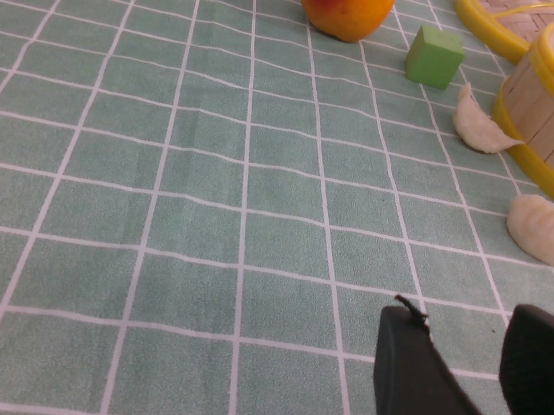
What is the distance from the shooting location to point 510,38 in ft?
1.743

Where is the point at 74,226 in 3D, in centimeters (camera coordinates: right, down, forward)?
(-9.4, 0.9, 23.9)

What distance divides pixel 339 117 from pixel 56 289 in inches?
9.24

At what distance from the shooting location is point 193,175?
0.946 feet

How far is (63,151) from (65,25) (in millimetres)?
133

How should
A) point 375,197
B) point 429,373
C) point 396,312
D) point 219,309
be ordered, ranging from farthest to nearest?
1. point 375,197
2. point 219,309
3. point 396,312
4. point 429,373

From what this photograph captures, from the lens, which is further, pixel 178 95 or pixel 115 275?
pixel 178 95

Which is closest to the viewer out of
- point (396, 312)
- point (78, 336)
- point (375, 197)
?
point (396, 312)

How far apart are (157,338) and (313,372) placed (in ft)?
0.222

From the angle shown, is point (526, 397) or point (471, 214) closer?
point (526, 397)

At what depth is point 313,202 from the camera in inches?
11.93

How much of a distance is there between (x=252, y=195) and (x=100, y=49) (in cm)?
15.5

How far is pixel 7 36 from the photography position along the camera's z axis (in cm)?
32.9

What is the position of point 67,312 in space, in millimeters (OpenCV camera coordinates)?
(-84, 42, 208)

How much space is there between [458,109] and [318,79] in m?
0.110

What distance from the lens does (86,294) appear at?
21.6 centimetres

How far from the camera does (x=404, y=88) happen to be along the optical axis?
43.9 cm

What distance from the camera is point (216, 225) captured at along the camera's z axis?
0.875 feet

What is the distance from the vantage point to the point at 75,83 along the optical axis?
31.5 cm

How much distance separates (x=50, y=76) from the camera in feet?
1.024

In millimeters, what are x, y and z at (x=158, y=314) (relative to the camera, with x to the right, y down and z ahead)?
(-50, 46, 219)

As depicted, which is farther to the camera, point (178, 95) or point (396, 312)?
point (178, 95)

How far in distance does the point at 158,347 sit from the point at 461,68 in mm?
407
